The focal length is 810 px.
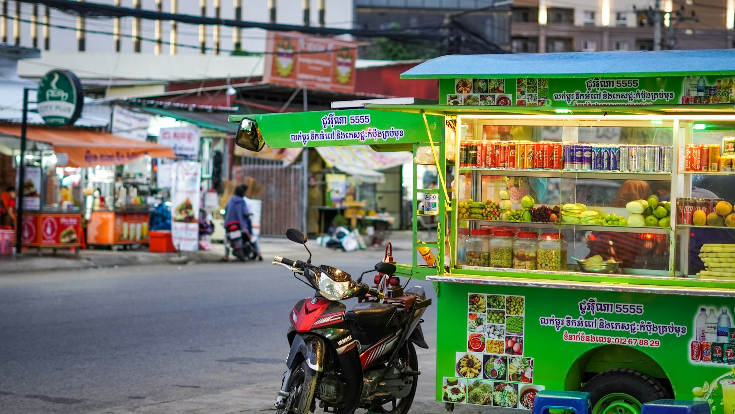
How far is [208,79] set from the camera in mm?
29094

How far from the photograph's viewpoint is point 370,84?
110 ft

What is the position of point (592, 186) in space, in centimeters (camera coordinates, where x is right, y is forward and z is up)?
(170, 616, 15)

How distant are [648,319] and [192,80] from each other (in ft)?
85.5

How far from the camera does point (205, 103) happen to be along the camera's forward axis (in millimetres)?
27172

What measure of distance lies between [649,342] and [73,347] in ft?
20.3

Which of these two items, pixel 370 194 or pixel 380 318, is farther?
pixel 370 194

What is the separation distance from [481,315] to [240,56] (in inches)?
1521

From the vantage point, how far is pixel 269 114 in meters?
6.53

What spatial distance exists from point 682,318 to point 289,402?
8.73 feet

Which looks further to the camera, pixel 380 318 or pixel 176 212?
pixel 176 212

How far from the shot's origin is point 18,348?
8773 millimetres

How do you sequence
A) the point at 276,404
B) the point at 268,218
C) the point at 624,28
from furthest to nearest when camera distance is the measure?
the point at 624,28
the point at 268,218
the point at 276,404

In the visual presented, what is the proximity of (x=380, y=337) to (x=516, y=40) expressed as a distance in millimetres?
73295

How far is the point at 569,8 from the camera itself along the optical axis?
251 feet

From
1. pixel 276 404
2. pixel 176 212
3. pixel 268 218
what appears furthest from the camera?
pixel 268 218

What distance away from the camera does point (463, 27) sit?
1083 inches

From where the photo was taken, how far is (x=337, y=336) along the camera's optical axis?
549cm

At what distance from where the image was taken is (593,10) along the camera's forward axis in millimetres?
75688

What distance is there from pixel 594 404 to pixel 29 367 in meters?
5.40

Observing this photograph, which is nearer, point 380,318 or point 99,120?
point 380,318

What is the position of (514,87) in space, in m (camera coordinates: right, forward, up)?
(1.05, 5.83, 0.86)

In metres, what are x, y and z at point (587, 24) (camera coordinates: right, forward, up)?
(20.46, 75.69, 16.96)
